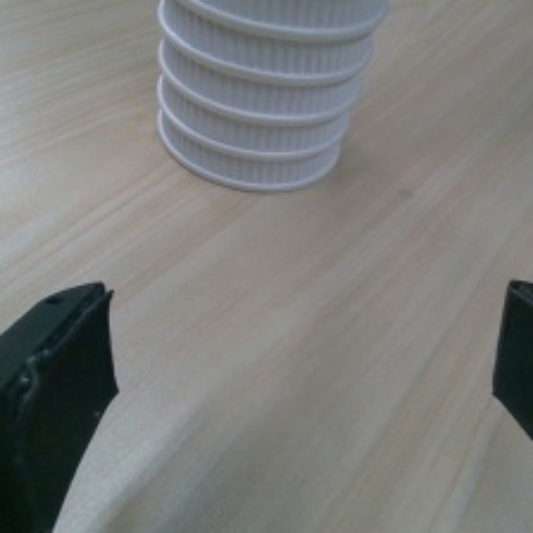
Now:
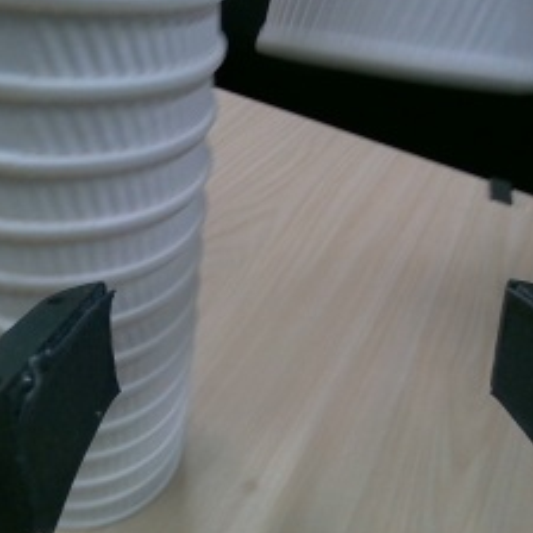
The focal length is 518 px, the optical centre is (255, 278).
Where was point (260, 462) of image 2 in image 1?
[415, 179]
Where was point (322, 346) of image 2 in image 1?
[478, 109]
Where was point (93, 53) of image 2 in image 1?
out of view
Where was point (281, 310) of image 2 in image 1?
[435, 76]
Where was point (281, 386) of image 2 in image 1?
[436, 130]
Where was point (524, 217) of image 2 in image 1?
out of view
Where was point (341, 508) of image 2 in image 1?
[498, 226]
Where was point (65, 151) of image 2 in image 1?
out of view
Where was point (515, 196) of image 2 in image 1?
out of view
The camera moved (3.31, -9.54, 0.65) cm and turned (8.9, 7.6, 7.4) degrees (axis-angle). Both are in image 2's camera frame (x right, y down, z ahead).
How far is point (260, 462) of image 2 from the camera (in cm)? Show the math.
Match in image 1: (415, 179)
Lens distortion: small
Corrected for the turn = (415, 179) rotated by (-8.9, -7.6, -7.4) degrees = (332, 248)
Parallax in y = 248 - 462 = -214 px
Pixels from centre = 248 - 278 = -30 px
Depth = (focal length × move down - pixels from centre × move ahead) / parallax = (518 × (-9.54) - (-30) × 0.65) / (-214) = (-4941.72 - (-19.5)) / (-214) = -4922.22 / (-214) = 23.0 cm
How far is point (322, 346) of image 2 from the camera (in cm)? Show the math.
Match in image 1: (478, 109)
Lens distortion: small
Corrected for the turn = (478, 109) rotated by (-8.9, -7.6, -7.4) degrees = (377, 179)
Parallax in y = 179 - 346 = -167 px
Pixels from centre = 179 - 278 = -99 px
Depth = (focal length × move down - pixels from centre × move ahead) / parallax = (518 × (-9.54) - (-99) × 0.65) / (-167) = (-4941.72 - (-64.35)) / (-167) = -4877.37 / (-167) = 29.2 cm
